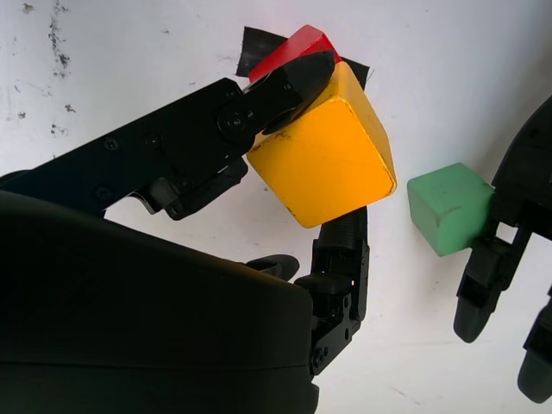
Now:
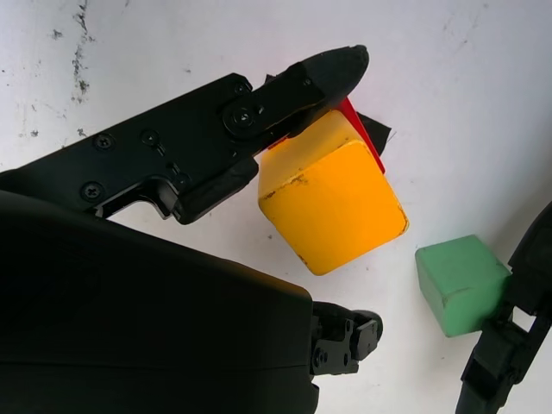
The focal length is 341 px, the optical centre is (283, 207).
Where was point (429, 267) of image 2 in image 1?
[419, 197]
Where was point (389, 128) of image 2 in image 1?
[367, 67]
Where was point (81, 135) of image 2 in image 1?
[70, 113]
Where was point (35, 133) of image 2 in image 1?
[23, 114]
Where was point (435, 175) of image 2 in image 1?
[415, 108]
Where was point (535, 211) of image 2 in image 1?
[510, 132]
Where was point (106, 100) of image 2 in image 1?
[89, 72]
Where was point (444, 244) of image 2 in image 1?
[430, 174]
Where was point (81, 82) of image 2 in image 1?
[61, 56]
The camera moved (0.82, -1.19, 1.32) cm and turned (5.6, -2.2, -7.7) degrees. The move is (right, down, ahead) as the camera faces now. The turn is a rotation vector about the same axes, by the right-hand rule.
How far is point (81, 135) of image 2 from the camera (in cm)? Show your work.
Match in image 1: (70, 113)
Lens distortion: small
With the camera's turn undone = (70, 113) rotated by (-5.6, 2.2, 7.7) degrees = (104, 124)
Shift in x = 104 - 81 = 23 px
Pixels from centre = 104 - 283 = -179 px
Depth = (focal length * move right - pixels from centre * move ahead) / shift = (341 * 0.82 - (-179) * 1.32) / 23 = (279.62 - (-236.28)) / 23 = 515.9 / 23 = 22.4 cm
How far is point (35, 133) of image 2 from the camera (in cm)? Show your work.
Match in image 1: (23, 114)
Lens distortion: small
With the camera's turn undone = (23, 114) rotated by (-5.6, 2.2, 7.7) degrees = (61, 120)
Shift in x = 61 - 35 = 26 px
Pixels from centre = 61 - 283 = -222 px
Depth = (focal length * move right - pixels from centre * move ahead) / shift = (341 * 0.82 - (-222) * 1.32) / 26 = (279.62 - (-293.04)) / 26 = 572.66 / 26 = 22.0 cm
